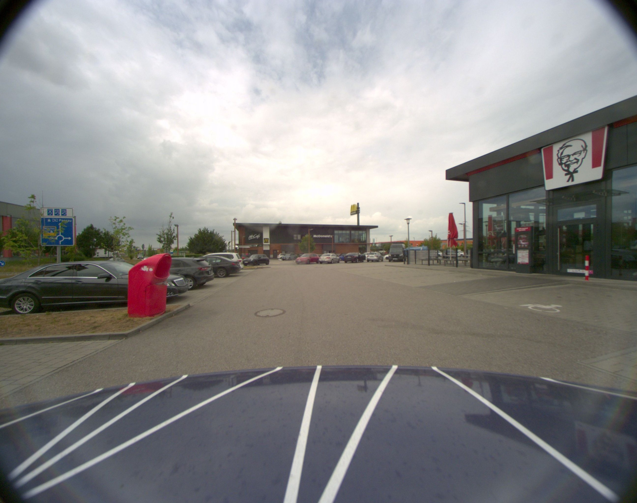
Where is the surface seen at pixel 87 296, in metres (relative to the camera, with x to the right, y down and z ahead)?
(-6.60, 1.22, 6.35)

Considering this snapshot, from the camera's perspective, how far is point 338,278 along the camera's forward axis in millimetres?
12826

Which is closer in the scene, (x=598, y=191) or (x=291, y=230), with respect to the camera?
(x=598, y=191)

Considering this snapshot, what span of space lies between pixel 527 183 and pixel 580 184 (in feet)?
6.44

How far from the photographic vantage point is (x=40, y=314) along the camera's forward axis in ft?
20.8

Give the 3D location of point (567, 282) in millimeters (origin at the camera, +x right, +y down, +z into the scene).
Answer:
(9426, 1096, 8515)

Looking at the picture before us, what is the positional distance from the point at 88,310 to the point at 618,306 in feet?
46.4

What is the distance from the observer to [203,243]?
4060 cm

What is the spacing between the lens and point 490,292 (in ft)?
24.7

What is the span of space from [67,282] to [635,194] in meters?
17.0

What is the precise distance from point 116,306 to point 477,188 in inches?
686

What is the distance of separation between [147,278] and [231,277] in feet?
35.3

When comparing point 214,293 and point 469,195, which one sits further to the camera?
point 469,195

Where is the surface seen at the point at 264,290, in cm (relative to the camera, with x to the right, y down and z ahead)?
(-239, 160, 972)

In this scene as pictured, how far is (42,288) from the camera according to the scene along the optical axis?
20.3ft

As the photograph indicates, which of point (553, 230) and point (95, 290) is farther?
point (553, 230)

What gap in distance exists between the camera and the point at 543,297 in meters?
6.84

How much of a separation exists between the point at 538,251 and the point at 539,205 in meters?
2.31

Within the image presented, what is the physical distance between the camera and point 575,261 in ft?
92.2

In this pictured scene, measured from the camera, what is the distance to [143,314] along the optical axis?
512cm

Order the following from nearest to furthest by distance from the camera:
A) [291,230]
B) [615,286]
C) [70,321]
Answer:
[70,321]
[615,286]
[291,230]

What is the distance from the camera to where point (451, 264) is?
18.1 meters

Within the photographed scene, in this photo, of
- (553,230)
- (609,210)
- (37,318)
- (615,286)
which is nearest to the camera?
(37,318)
